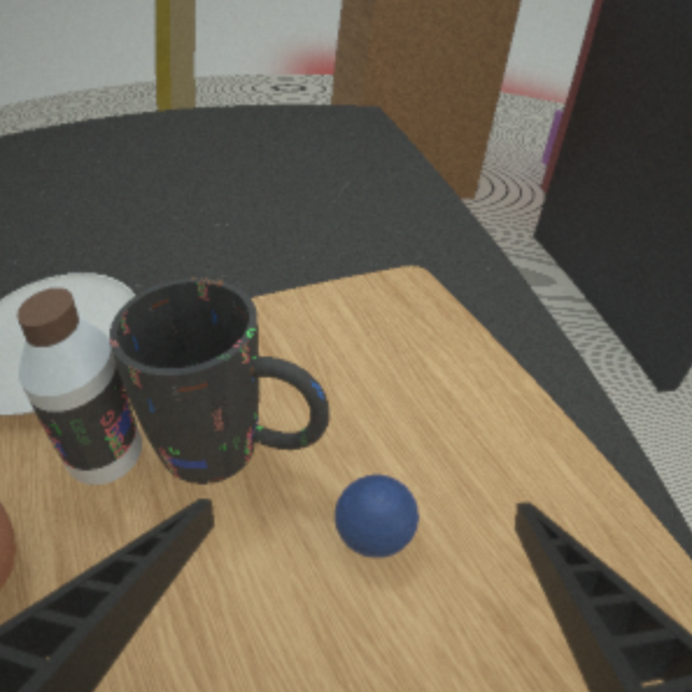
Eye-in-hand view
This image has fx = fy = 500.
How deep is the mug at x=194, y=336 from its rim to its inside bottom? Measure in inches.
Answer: 3.4 in.
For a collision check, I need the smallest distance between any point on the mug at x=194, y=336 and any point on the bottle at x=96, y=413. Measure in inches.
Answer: 0.2 in.
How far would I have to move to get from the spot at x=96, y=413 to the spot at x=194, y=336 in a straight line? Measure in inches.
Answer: 2.9 in.
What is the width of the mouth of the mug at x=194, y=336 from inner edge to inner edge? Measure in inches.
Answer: 2.6 in.
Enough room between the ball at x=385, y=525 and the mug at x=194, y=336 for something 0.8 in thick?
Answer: Yes.
